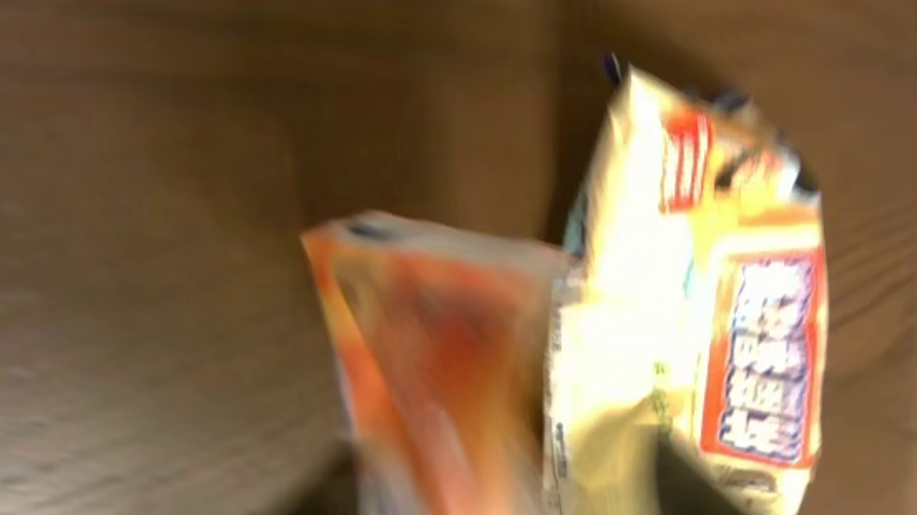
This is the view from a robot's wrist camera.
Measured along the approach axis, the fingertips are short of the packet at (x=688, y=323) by 105 millimeters.
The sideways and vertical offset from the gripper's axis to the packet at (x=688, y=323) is 72 millimeters to the right and 27 millimeters down.
